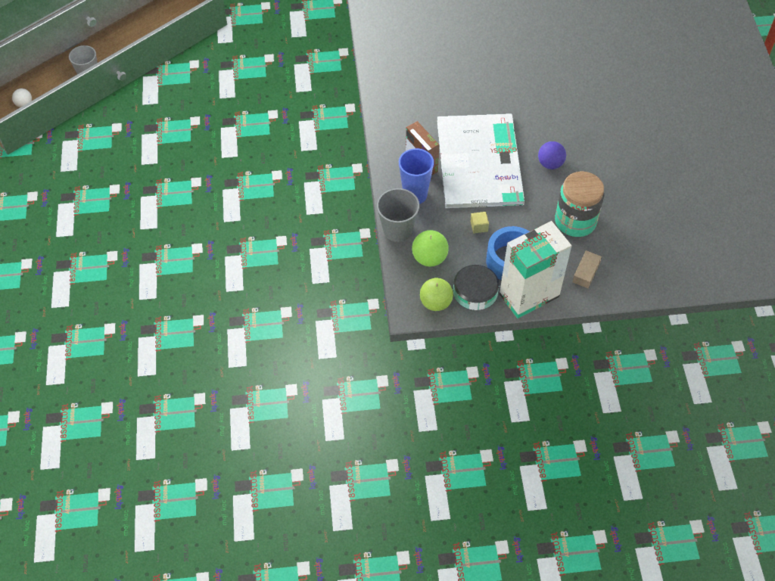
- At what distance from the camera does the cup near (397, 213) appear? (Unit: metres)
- 2.14 m
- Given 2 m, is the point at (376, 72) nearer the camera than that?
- no
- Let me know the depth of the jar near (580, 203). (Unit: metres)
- 2.04 m
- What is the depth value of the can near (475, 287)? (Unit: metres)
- 2.03 m
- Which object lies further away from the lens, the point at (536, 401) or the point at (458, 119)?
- the point at (536, 401)
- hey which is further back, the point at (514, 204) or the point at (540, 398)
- the point at (540, 398)
